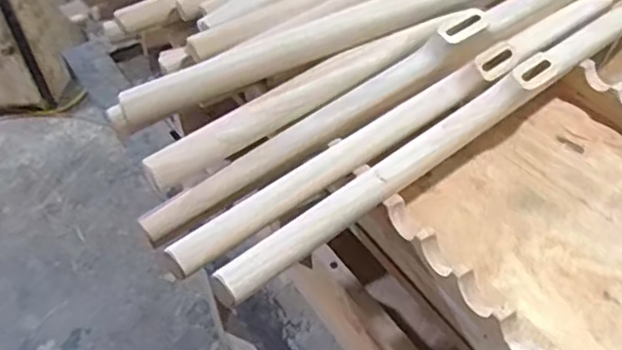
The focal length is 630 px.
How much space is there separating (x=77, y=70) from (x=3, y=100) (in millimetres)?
1222

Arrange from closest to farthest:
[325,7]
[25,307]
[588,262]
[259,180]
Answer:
[588,262] < [259,180] < [325,7] < [25,307]

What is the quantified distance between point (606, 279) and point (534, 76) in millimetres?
226

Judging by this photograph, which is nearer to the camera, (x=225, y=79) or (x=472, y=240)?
(x=472, y=240)

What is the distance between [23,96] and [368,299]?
6.541ft

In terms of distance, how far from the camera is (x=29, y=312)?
1697 millimetres

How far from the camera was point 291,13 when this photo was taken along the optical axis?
2.425 ft

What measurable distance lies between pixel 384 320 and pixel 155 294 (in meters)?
1.191

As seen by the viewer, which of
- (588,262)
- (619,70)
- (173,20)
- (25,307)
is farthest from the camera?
(25,307)

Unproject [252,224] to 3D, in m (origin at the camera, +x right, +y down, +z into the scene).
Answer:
(-0.053, 0.045, 0.586)

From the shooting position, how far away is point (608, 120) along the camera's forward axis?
2.327 feet

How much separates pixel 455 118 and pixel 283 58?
0.652 ft

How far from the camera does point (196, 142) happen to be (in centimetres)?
60.9

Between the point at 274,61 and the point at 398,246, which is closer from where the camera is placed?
the point at 398,246

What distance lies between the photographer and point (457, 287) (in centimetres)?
52.9

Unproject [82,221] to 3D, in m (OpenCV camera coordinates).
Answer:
(-0.696, 0.141, 1.990)

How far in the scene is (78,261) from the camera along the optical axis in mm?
1828

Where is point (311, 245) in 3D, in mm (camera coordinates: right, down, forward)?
(1, 62, 559)

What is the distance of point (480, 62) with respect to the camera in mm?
670

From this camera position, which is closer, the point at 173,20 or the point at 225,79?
the point at 225,79

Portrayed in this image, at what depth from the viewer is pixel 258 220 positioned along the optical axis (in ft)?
1.923

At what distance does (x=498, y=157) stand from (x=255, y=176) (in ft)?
0.888

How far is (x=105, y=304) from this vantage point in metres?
1.719
